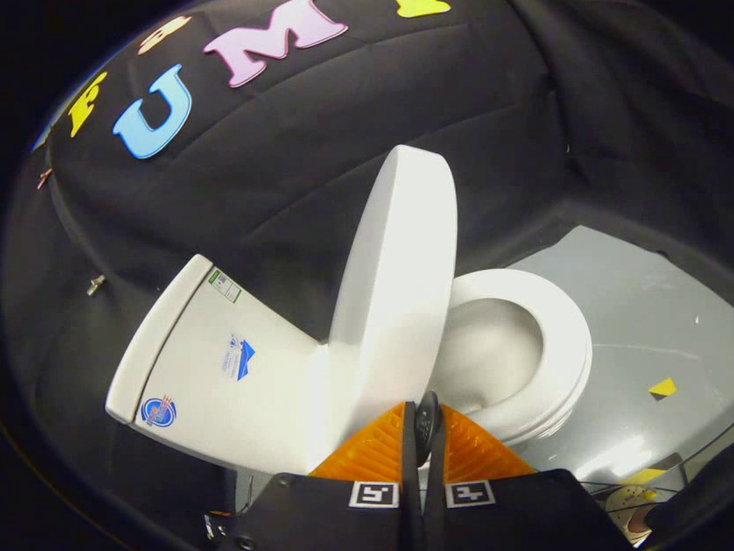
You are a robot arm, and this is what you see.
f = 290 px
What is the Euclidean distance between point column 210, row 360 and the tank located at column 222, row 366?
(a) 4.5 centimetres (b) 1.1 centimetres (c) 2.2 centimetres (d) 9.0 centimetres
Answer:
c
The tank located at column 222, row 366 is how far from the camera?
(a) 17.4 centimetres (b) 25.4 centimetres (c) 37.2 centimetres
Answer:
c
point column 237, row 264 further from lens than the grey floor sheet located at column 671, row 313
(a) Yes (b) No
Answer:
a
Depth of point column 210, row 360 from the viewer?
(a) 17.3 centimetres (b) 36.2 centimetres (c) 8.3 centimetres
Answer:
b
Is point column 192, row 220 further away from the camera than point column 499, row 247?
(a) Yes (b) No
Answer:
b
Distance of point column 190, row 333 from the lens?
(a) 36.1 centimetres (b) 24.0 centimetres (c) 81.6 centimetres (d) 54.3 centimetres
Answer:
a
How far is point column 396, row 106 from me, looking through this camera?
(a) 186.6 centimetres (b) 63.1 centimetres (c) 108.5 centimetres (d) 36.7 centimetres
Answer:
b
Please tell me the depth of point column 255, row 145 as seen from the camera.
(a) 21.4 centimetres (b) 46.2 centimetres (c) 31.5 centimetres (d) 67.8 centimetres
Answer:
d
